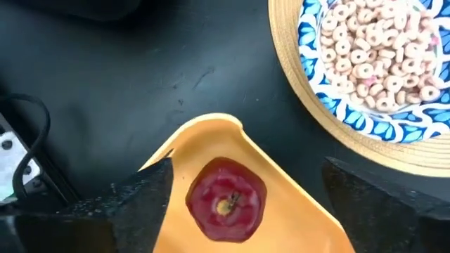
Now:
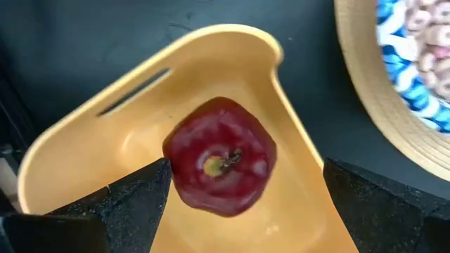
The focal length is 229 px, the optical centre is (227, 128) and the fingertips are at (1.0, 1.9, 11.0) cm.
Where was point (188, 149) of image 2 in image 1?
[203, 199]
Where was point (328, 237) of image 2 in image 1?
[334, 250]
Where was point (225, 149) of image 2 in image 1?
[228, 193]
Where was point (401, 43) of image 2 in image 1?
[327, 89]
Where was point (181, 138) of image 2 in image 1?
[197, 194]
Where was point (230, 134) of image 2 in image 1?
[229, 183]
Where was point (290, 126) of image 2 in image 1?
[272, 168]
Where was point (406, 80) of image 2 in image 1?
[341, 111]
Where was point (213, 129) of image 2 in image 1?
[217, 182]
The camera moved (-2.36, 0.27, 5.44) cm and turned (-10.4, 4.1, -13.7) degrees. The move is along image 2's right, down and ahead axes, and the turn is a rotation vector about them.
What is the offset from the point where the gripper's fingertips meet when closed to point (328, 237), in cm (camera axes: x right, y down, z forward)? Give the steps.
Match in image 1: (334, 250)
Lens distortion: small
Without the rotation = (334, 250) rotated by (10.4, -4.1, 13.7) degrees = (284, 216)
Shift in x = 284 - 328 = -44 px
Pixels from centre = 284 - 227 = 57 px
Depth = (focal length * move right - pixels from centre * move ahead) / shift = (229 * (-2.36) - 57 * 5.44) / (-44) = (-540.44 - 310.08) / (-44) = -850.52 / (-44) = 19.3 cm
Right of the camera ≈ 8.7 cm
Down from the camera ≈ 9.4 cm
Offset = (right, down, depth) - fingertips = (8.7, 9.4, 19.3) - (1.0, 1.9, 11.0) = (7.7, 7.5, 8.3) cm
Between the fingers? no
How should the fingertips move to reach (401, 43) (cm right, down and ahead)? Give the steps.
Match in image 1: (327, 89)
Lens distortion: small
Without the rotation = (327, 89) rotated by (10.4, -4.1, 13.7) degrees = (323, 70)
Shift in x = 323 - 401 = -78 px
Pixels from centre = 323 - 227 = 96 px
Depth = (focal length * move right - pixels from centre * move ahead) / shift = (229 * (-2.36) - 96 * 5.44) / (-78) = (-540.44 - 522.24) / (-78) = -1062.68 / (-78) = 13.6 cm
Right of the camera ≈ 10.5 cm
Down from the camera ≈ -5.1 cm
Offset = (right, down, depth) - fingertips = (10.5, -5.1, 13.6) - (1.0, 1.9, 11.0) = (9.5, -7.0, 2.6) cm
Between the fingers? no
